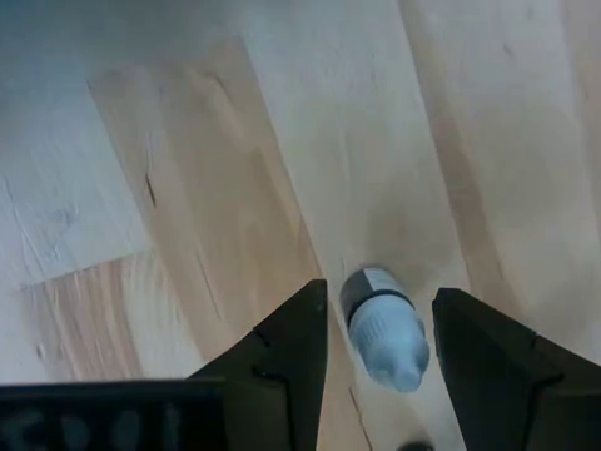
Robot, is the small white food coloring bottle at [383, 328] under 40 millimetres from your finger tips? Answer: Yes.
